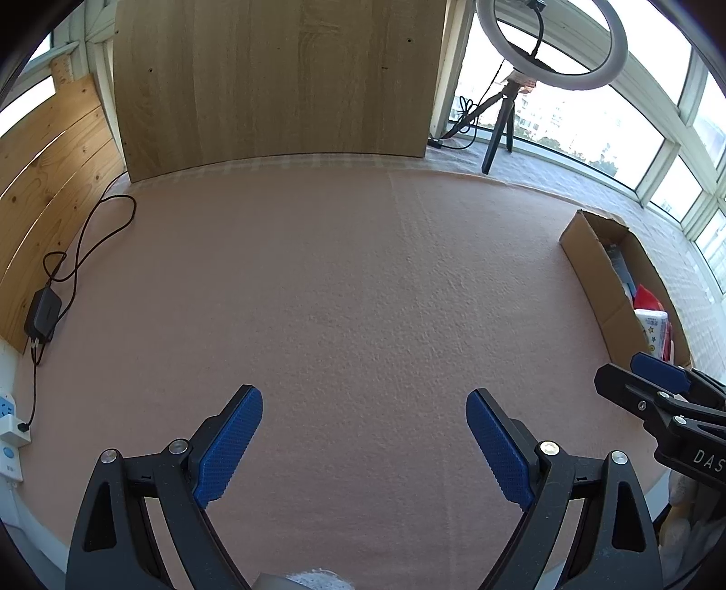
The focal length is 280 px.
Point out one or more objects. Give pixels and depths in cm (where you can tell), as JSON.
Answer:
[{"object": "black power adapter", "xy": [43, 313]}, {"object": "box", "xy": [594, 281], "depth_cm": 26.7}, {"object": "wooden panel", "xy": [272, 81], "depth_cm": 29.2}, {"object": "ring light", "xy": [551, 45]}]

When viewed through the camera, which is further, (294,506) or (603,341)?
(603,341)

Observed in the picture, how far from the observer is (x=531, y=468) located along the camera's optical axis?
5.9cm

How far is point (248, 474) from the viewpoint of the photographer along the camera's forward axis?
164mm

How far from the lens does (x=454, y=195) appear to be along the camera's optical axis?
35.9 centimetres

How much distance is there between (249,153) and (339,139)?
14.8 cm

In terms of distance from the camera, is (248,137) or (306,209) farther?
(248,137)

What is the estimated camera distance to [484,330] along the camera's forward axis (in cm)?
24.5

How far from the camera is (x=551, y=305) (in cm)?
27.0

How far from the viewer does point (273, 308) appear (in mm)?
238

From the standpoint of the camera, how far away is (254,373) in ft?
0.675

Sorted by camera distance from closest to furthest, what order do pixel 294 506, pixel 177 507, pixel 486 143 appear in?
pixel 177 507, pixel 294 506, pixel 486 143

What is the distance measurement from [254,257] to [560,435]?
1.139 feet

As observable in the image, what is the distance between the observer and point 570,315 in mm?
266

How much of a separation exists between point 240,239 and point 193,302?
3.52 inches

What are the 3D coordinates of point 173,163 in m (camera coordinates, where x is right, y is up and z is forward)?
(-0.332, 0.253, 0.350)

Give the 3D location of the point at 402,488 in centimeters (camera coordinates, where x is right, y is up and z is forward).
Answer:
(2.7, -12.8, 16.9)

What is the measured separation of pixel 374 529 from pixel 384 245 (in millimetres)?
261
